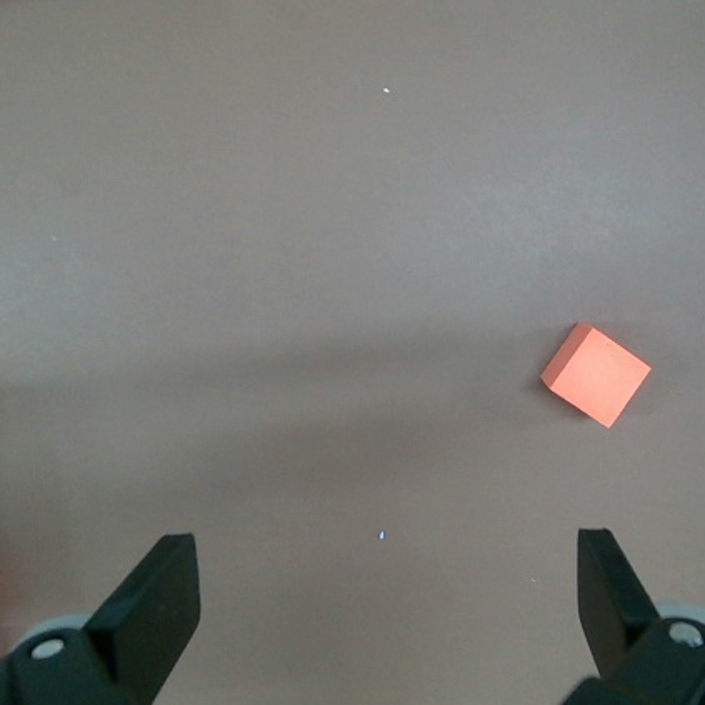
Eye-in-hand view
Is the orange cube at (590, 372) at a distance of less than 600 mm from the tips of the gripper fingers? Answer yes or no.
yes

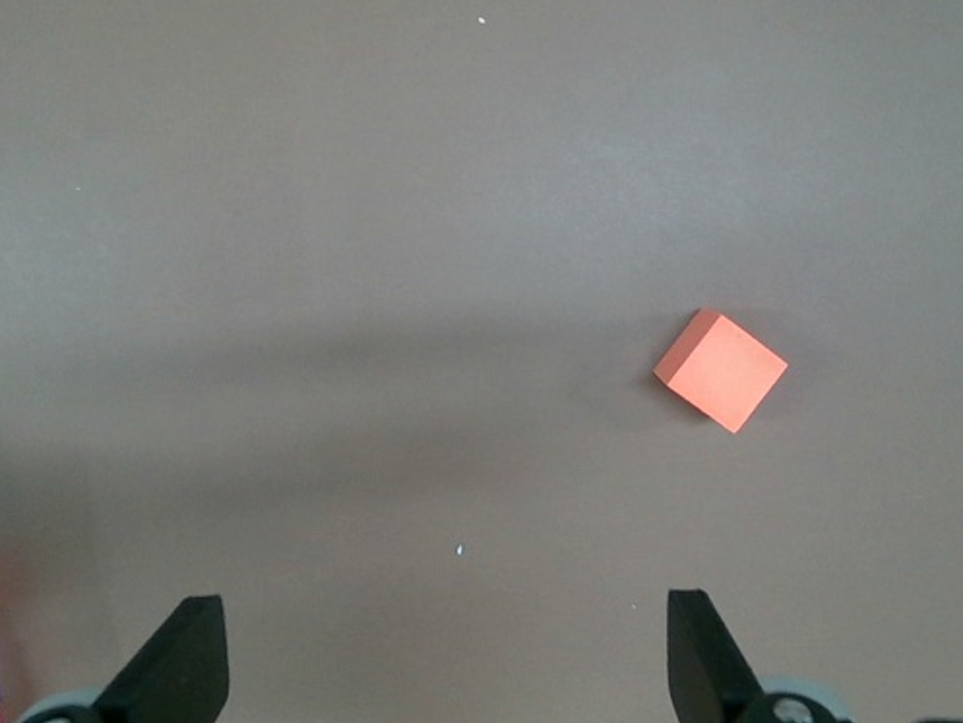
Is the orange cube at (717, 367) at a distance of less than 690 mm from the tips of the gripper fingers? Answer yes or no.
yes

